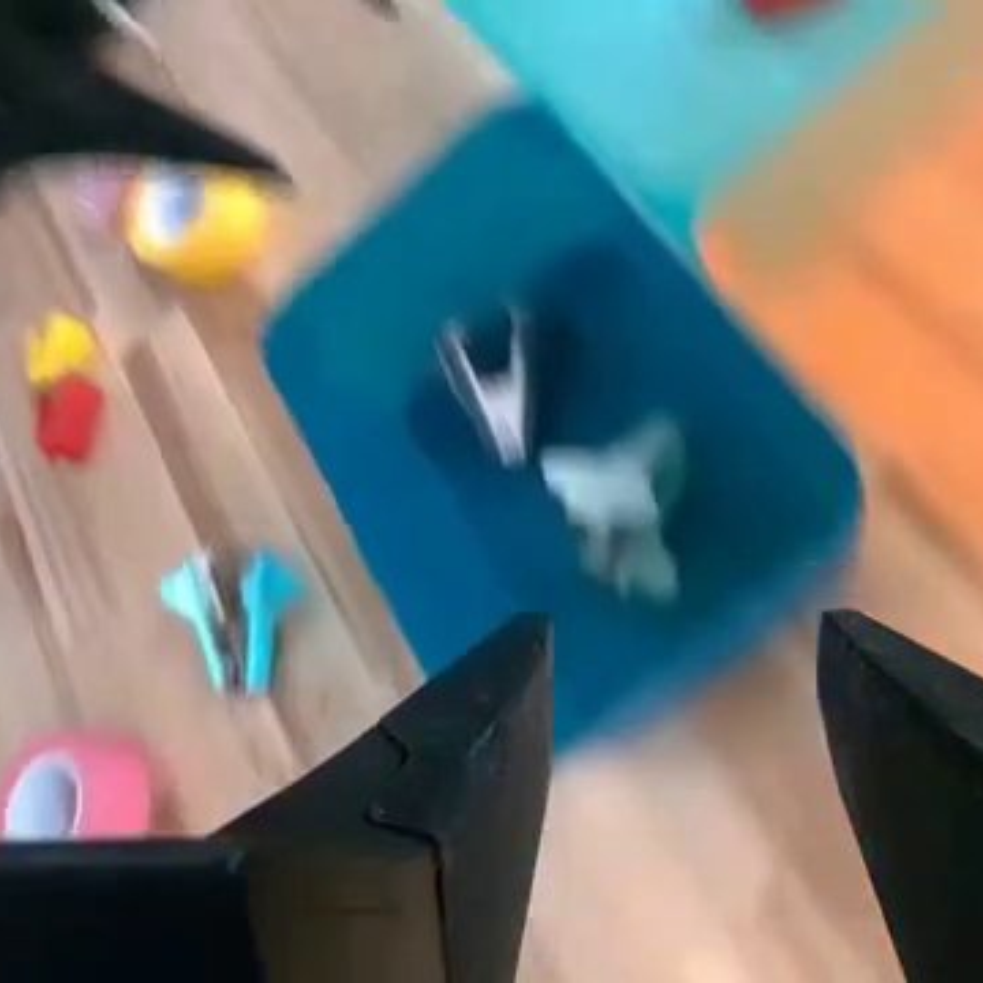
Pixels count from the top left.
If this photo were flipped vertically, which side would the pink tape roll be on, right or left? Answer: left
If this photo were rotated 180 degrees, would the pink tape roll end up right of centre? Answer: yes
